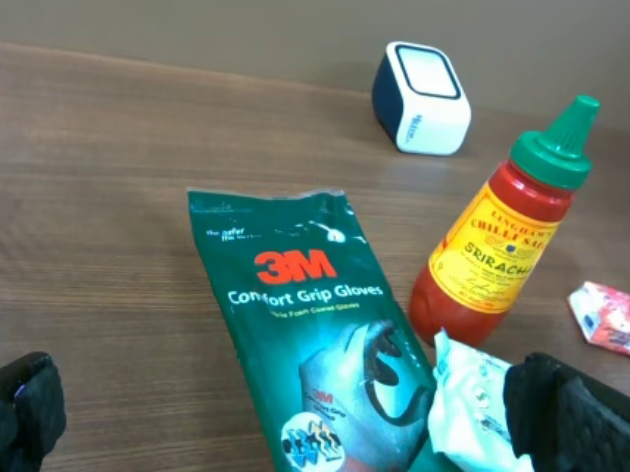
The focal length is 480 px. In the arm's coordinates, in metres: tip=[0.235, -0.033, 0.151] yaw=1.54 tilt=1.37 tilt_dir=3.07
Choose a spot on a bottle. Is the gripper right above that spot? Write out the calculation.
Bottle: pixel (485, 258)
Going straight down, the gripper lands: below the image
Error right in the image: about 0.144 m
Error up in the image: about 0.161 m
Image right, in the arm's axes = (cos(yaw), sin(yaw)) = (cos(1.54), sin(1.54)) = (0.031, 1.000)
Image up, in the arm's axes = (-sin(yaw), cos(yaw)) = (-1.000, 0.031)
Move = error right * image right + error up * image up = 0.144 * (0.031, 1.000) + 0.161 * (-1.000, 0.031) = (-0.157, 0.149) m
Target = tip + move = (0.235, -0.033) + (-0.157, 0.149) = (0.078, 0.116) m
Length of the move = sqrt((-0.157)^2 + 0.149^2) = 0.216 m
Lined up (within 0.02 m)? 0.216 >= 0.02, so no
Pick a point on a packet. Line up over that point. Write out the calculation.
Packet: pixel (330, 355)
Going straight down, the gripper lands: below the image
Error right in the image: about 0.058 m
Error up in the image: about 0.116 m
Image right, in the arm's axes = (cos(yaw), sin(yaw)) = (cos(1.54), sin(1.54)) = (0.031, 1.000)
Image up, in the arm's axes = (-sin(yaw), cos(yaw)) = (-1.000, 0.031)
Move = error right * image right + error up * image up = 0.058 * (0.031, 1.000) + 0.116 * (-1.000, 0.031) = (-0.114, 0.062) m
Target = tip + move = (0.235, -0.033) + (-0.114, 0.062) = (0.121, 0.029) m
Length of the move = sqrt((-0.114)^2 + 0.062^2) = 0.130 m
Lined up before the move (within 0.02 m)? 0.130 >= 0.02, so no
